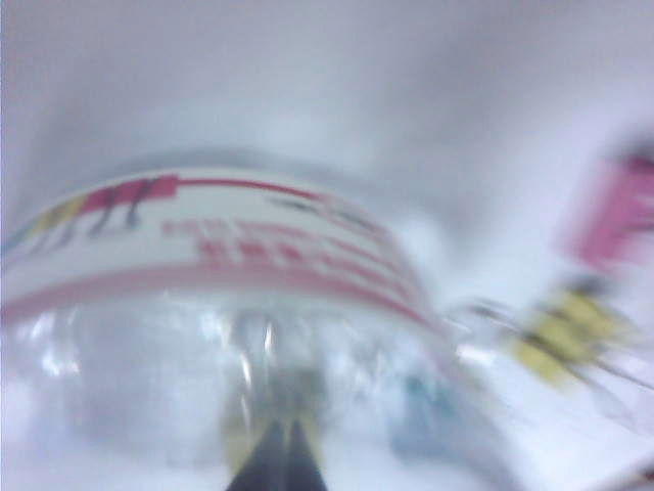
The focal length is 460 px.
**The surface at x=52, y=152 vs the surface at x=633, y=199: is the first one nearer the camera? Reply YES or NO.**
YES

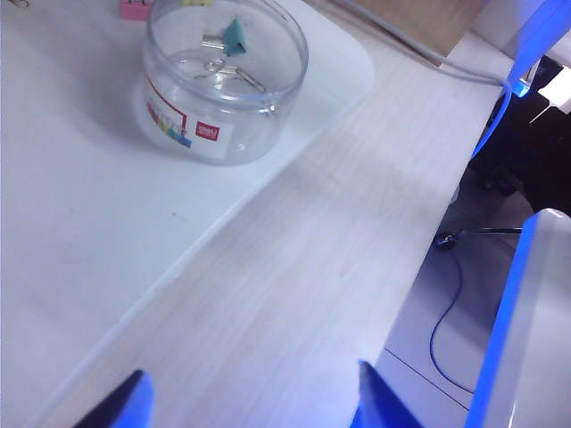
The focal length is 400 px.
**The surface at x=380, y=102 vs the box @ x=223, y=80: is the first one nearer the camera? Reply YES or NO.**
NO

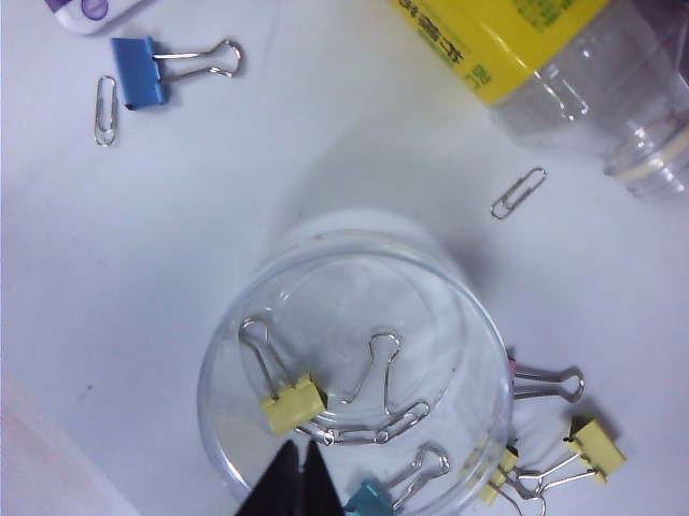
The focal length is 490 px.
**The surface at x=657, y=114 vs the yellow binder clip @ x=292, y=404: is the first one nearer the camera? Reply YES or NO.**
YES

